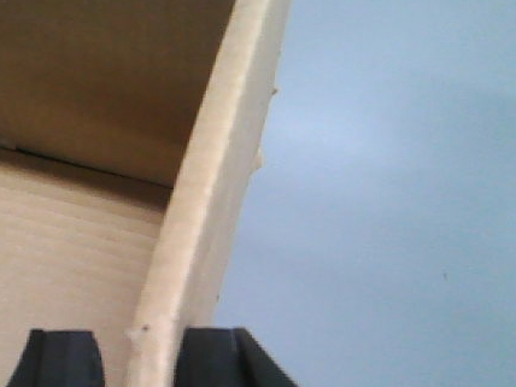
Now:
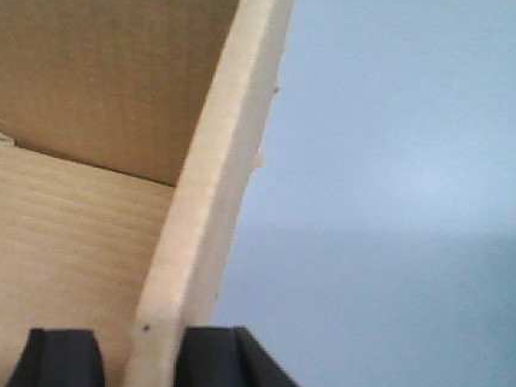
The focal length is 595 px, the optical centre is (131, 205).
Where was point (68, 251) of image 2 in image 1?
[68, 253]
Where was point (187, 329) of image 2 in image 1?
on the gripper
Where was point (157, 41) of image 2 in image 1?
[154, 46]
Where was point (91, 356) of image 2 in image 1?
on the gripper
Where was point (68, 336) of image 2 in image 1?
on the gripper
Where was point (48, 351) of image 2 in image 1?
on the gripper
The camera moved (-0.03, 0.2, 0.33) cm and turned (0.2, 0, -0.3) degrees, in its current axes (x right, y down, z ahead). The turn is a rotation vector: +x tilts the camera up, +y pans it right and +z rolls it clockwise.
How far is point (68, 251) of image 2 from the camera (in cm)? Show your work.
In image 1: (68, 253)
Lens distortion: small
Corrected for the turn = (68, 253) rotated by (-0.2, 0, 0.3) degrees = (68, 255)
Disparity in y = 255 - 251 = 4 px, too small to triangulate
Depth by eye: about 31.7 cm
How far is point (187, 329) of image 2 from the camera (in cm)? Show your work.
In image 1: it moves with the camera, so can't triangulate
Depth by eye: about 10.4 cm
